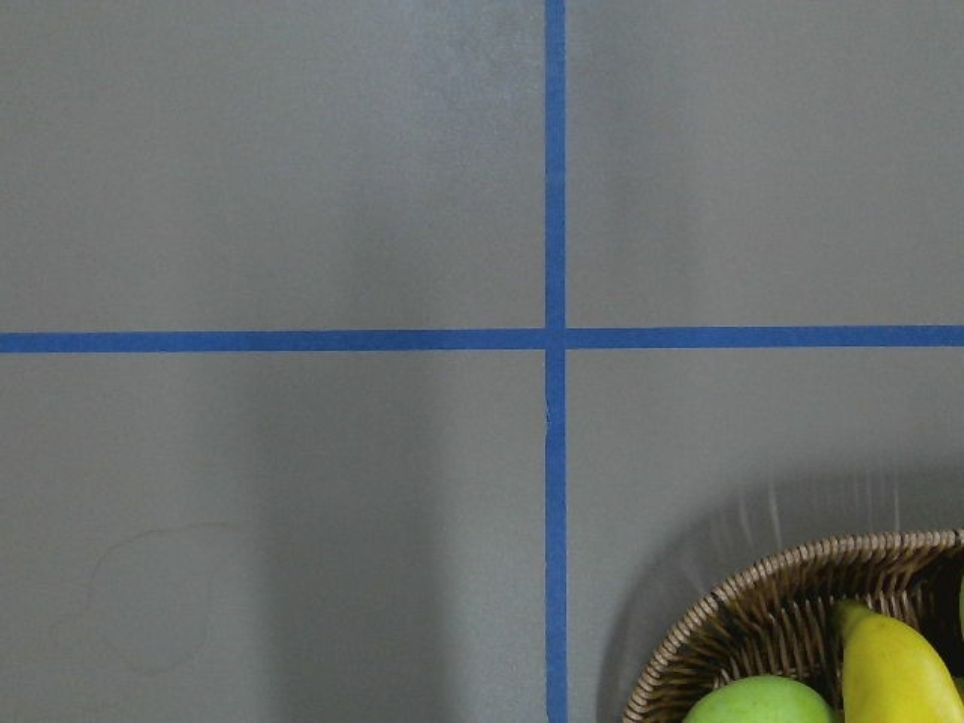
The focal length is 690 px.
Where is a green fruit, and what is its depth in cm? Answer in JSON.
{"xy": [761, 699], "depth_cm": 28.3}
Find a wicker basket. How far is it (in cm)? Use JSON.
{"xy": [761, 621], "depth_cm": 31.7}
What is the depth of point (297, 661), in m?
0.336
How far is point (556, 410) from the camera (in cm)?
33.5
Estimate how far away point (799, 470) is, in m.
0.331
